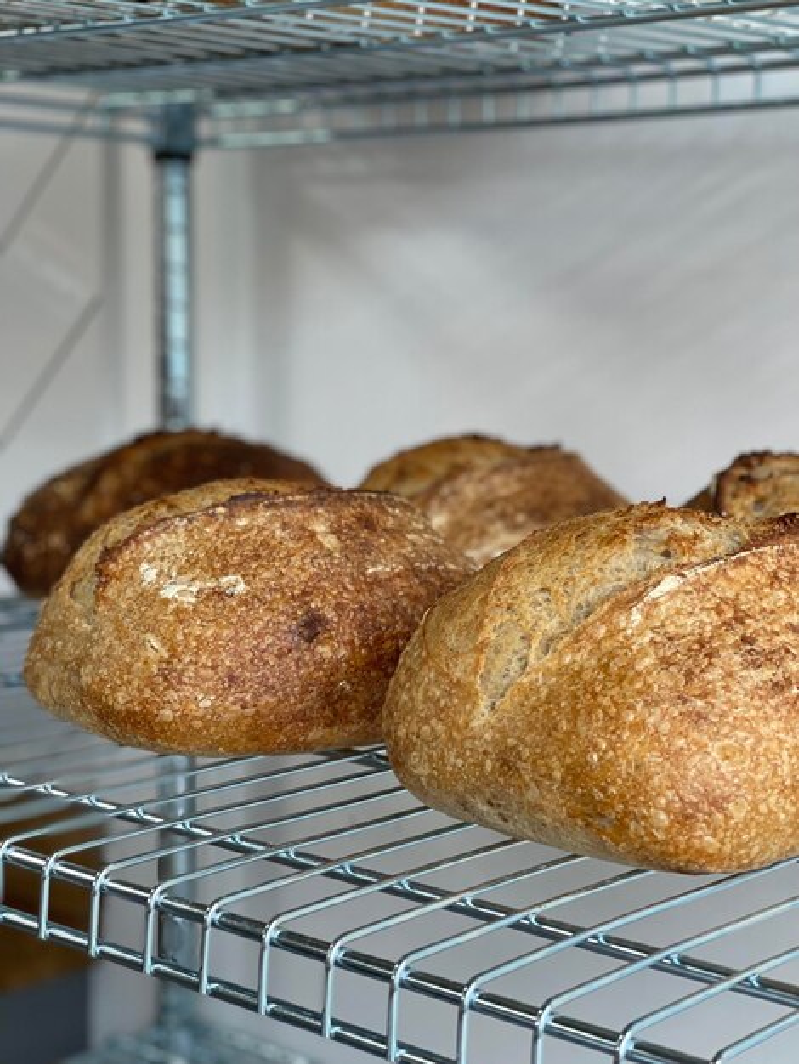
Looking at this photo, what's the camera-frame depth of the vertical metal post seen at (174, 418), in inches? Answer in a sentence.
The vertical metal post seen at (174, 418) sits 71.9 in from the camera.
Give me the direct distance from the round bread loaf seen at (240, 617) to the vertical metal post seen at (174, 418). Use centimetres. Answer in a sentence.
As the crow flies, the round bread loaf seen at (240, 617) to the vertical metal post seen at (174, 418) is 60.2 cm.
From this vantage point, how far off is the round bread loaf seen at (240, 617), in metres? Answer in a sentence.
The distance from the camera to the round bread loaf seen at (240, 617) is 1.242 m.
